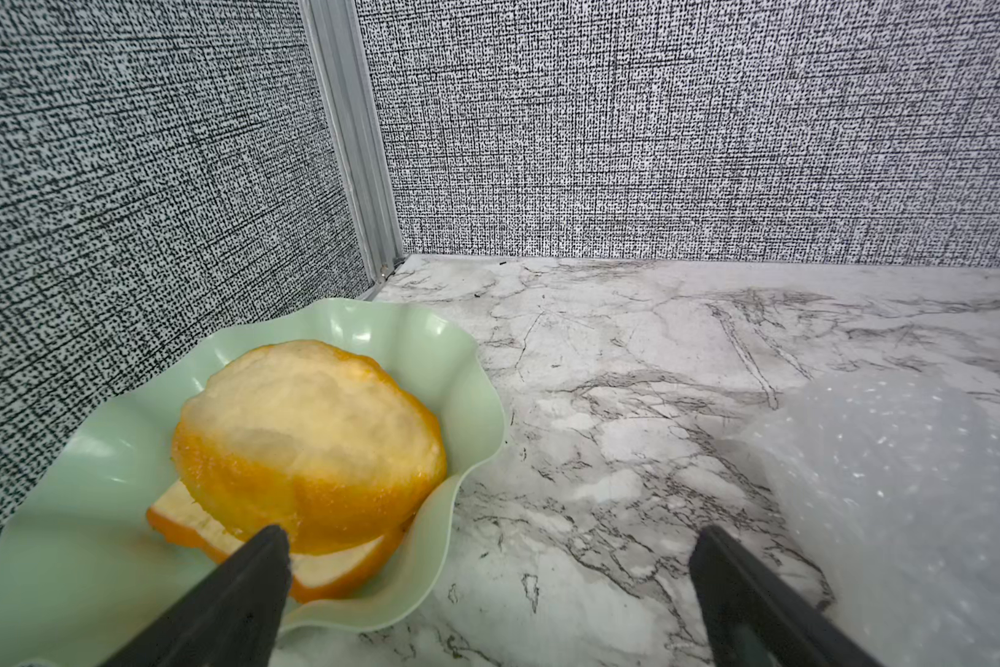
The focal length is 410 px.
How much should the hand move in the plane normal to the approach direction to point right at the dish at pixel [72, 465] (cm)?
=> 20.5 centimetres to the left, then 6.9 centimetres down
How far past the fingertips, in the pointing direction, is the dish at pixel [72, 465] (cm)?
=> about 8.8 centimetres
